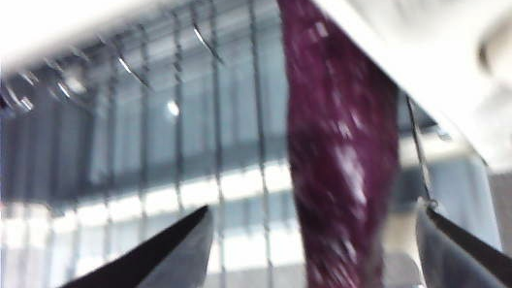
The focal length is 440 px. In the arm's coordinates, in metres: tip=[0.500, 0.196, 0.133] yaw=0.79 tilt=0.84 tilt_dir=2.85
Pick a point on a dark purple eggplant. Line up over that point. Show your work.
Dark purple eggplant: pixel (341, 123)
Where the gripper would land: (317, 216)
Gap right in the image ≈ 0.014 m
Gap up in the image ≈ 0.025 m
Image right, in the arm's axes = (cos(yaw), sin(yaw)) = (cos(0.79), sin(0.79)) = (0.704, 0.710)
Image up, in the arm's axes = (-sin(yaw), cos(yaw)) = (-0.710, 0.704)
Move = gap right * image right + gap up * image up = 0.014 * (0.704, 0.710) + 0.025 * (-0.710, 0.704) = (-0.008, 0.028) m
Goal = tip + move = (0.500, 0.196) + (-0.008, 0.028) = (0.492, 0.224) m
Distance to move = sqrt((-0.008)^2 + 0.028^2) = 0.029 m
Lined up to begin with (within 0.02 m)? 0.029 >= 0.02, so no
